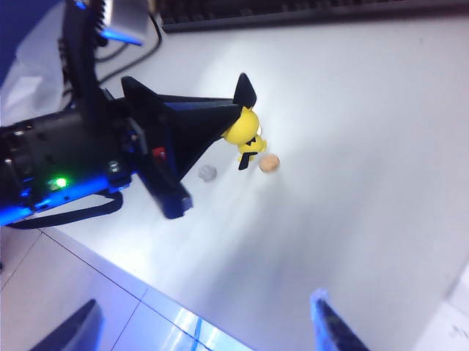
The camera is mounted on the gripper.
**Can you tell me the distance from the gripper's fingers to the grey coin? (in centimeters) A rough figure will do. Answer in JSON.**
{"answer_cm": 25}

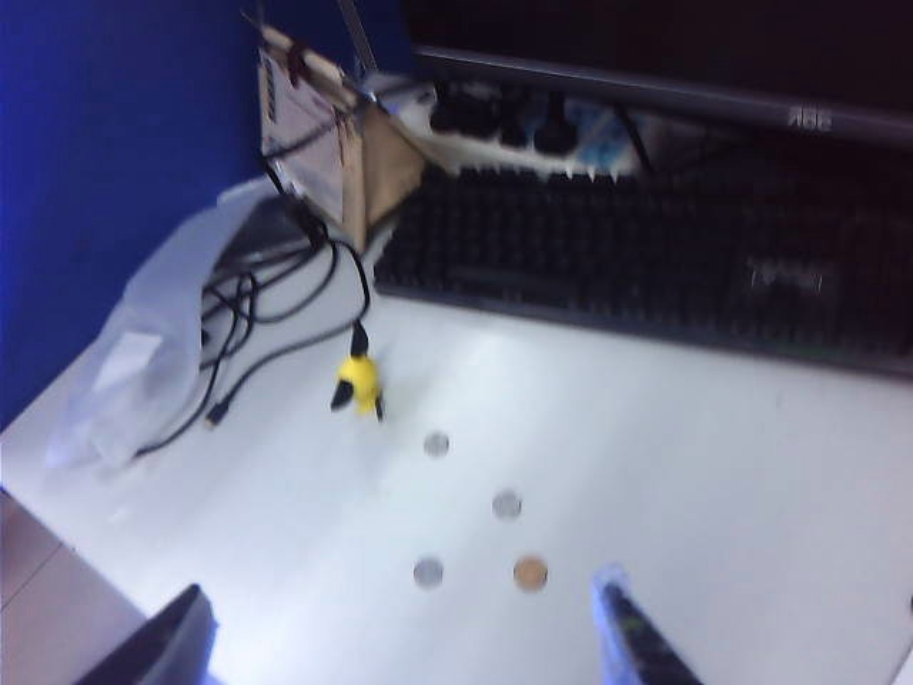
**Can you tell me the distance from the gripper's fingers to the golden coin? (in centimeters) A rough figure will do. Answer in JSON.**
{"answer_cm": 32}

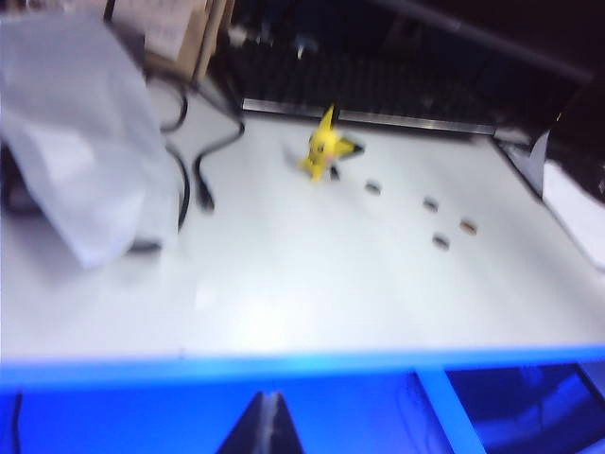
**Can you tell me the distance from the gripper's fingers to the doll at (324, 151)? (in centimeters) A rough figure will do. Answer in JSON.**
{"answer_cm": 34}

